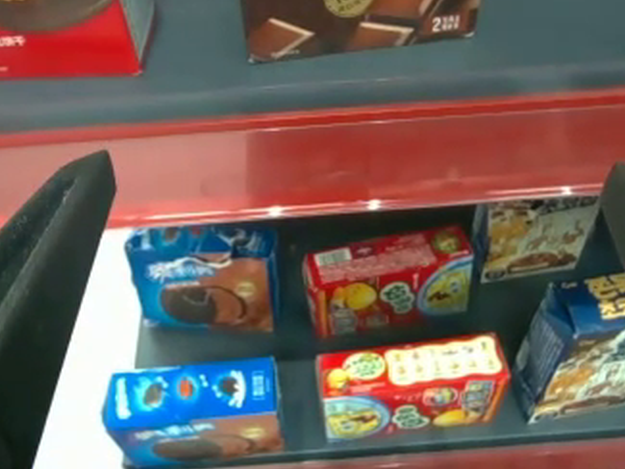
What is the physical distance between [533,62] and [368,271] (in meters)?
0.31

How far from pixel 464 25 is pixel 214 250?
324 mm

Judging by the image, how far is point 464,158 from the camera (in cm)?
22.7

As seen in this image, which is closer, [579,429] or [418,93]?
[418,93]

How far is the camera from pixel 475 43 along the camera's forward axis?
0.770 ft

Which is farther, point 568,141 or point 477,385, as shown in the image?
point 477,385

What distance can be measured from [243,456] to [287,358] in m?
0.10

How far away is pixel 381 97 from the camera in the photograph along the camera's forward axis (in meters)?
0.22

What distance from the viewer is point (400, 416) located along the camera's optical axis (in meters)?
0.48

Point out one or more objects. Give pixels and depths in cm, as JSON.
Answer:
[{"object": "red shelf lip", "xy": [347, 160], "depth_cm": 22.3}]

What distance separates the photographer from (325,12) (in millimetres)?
218

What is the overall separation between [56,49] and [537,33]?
17.7 centimetres

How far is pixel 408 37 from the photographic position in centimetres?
23.1

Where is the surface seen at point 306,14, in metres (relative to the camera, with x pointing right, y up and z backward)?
(-0.002, 0.077, -0.217)

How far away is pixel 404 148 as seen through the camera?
221 millimetres

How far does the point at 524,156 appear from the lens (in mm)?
228

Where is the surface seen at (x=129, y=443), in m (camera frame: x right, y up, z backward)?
(-0.133, -0.152, -0.460)
